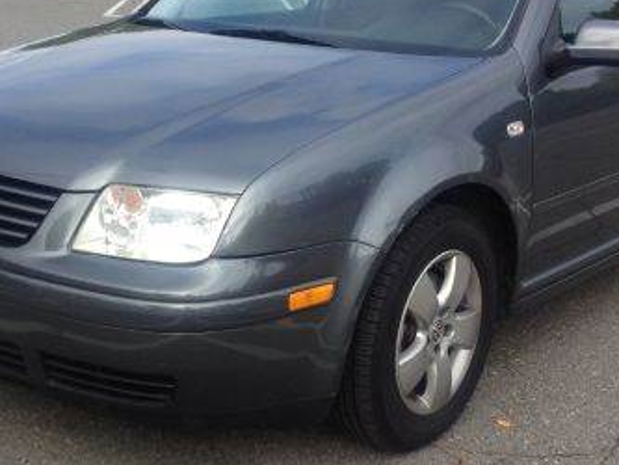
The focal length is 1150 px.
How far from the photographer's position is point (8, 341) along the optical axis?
284 centimetres

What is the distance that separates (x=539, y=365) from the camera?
3.92 meters

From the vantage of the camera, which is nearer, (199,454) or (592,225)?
(199,454)

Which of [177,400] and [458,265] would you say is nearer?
[177,400]

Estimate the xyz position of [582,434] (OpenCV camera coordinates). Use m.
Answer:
(0.81, 0.60, 3.44)

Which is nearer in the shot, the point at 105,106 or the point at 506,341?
the point at 105,106

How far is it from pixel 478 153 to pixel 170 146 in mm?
894

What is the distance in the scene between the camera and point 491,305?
3.45 meters

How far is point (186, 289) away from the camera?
2636 millimetres

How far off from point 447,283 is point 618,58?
2.96 ft

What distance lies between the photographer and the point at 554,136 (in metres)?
3.54

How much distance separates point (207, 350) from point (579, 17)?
6.08 ft

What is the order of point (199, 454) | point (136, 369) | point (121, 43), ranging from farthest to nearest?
point (121, 43) → point (199, 454) → point (136, 369)

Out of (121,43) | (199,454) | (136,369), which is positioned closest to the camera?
(136,369)

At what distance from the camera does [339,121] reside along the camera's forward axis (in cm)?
295

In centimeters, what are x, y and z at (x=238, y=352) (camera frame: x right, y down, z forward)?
(-17, 28, 271)

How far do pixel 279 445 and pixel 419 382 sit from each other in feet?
1.42

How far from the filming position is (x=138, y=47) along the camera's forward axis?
12.1 feet

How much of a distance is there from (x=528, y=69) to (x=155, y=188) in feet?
4.33

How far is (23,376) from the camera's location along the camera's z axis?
2.89m

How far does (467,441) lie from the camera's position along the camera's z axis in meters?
3.36

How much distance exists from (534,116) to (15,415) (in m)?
1.77

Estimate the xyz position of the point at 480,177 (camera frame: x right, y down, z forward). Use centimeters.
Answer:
(47, -15, 319)
